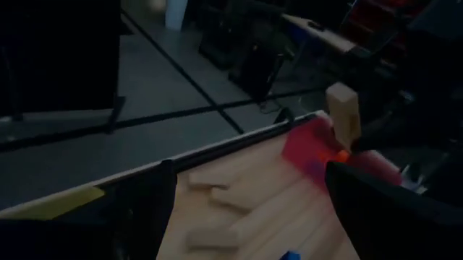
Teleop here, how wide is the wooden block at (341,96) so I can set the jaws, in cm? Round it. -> 2 centimetres.
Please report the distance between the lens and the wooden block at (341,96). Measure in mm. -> 191 millimetres.
